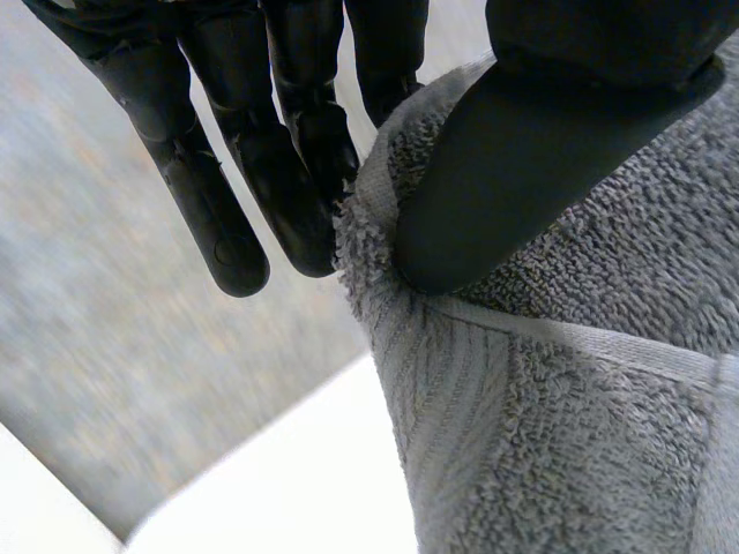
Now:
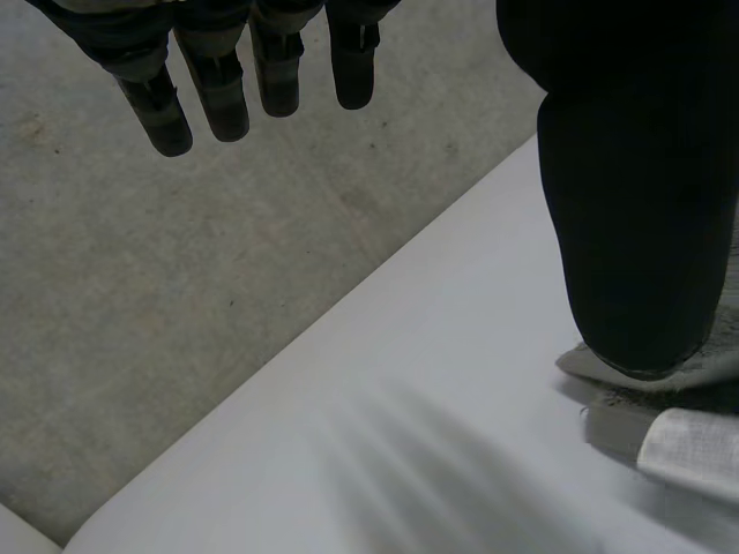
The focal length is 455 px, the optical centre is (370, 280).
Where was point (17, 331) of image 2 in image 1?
[106, 337]
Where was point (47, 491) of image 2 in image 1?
[115, 487]
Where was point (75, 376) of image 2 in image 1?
[151, 383]
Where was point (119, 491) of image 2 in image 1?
[178, 494]
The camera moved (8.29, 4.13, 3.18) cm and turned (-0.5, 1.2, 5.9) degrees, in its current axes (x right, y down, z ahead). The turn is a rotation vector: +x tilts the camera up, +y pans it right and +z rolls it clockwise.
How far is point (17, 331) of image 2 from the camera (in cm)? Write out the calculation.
Same point in image 1: (106, 337)
Lens distortion: small
Corrected for the turn = (106, 337) rotated by (0.5, -1.2, -5.9) degrees = (101, 361)
Disparity in x = 101 − 17 = 84 px
Pixels from centre = 101 − 370 = -269 px
Depth = (focal length × move right − pixels from centre × move ahead) ÷ disparity = (455 × 8.29 − (-269) × 3.18) ÷ 84 = (3771.95 − (-855.42)) ÷ 84 = 4627.37 ÷ 84 = 55.1 cm
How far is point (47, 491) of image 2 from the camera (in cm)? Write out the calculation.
Same point in image 1: (115, 487)
Lens distortion: small
Corrected for the turn = (115, 487) rotated by (0.5, -1.2, -5.9) degrees = (126, 510)
Disparity in x = 126 − 47 = 79 px
Pixels from centre = 126 − 370 = -244 px
Depth = (focal length × move right − pixels from centre × move ahead) ÷ disparity = (455 × 8.29 − (-244) × 3.18) ÷ 79 = (3771.95 − (-775.92)) ÷ 79 = 4547.87 ÷ 79 = 57.6 cm
